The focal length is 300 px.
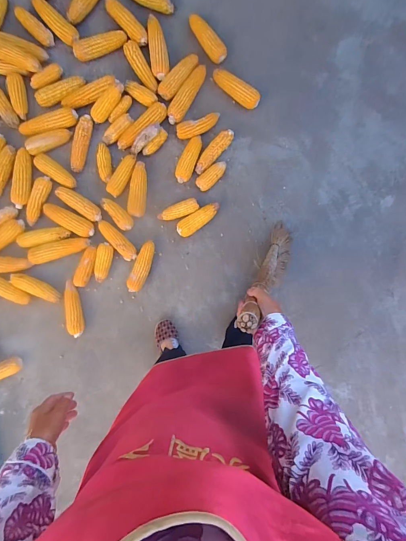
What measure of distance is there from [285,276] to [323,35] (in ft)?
3.068

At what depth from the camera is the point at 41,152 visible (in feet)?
3.690

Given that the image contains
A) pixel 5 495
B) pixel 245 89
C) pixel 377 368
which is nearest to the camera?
pixel 5 495

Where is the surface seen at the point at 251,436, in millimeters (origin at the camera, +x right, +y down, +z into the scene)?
(71, 243, 434)

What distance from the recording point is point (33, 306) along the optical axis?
1149 mm

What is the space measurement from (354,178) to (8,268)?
139.9 cm

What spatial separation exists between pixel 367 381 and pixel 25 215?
1.486m

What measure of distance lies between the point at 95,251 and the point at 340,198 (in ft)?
3.160

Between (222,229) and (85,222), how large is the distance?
518 millimetres

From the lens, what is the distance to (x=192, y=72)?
1.117m

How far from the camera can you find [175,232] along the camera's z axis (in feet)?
3.760

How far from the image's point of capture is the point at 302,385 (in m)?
0.377

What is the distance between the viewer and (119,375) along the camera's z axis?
3.887ft

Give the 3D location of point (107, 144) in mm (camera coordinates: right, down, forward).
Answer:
(-361, -472, 1123)

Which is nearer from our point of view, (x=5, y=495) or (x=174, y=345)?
(x=5, y=495)

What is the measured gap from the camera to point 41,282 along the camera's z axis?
1116 mm

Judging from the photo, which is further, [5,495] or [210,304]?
[210,304]

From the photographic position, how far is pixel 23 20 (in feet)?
3.697

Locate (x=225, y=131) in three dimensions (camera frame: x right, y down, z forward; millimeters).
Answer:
(82, -514, 1101)

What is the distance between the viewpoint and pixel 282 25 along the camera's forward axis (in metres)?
1.067

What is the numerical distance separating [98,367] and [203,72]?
3.971 ft

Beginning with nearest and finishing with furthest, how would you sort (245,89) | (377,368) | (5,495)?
(5,495) → (245,89) → (377,368)
